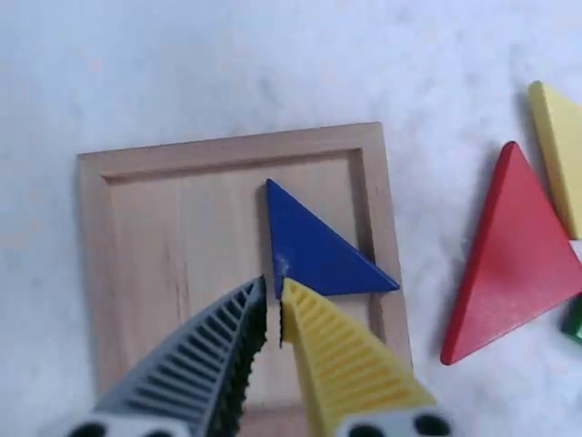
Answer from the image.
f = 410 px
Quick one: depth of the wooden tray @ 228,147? 16.6 cm
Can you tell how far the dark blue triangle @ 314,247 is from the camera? 16.2 cm
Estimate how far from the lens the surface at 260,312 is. 11.7 cm
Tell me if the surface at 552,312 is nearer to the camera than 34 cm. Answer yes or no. yes
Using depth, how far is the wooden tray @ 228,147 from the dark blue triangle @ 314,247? 5.3 cm
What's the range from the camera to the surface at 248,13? 17.4 cm
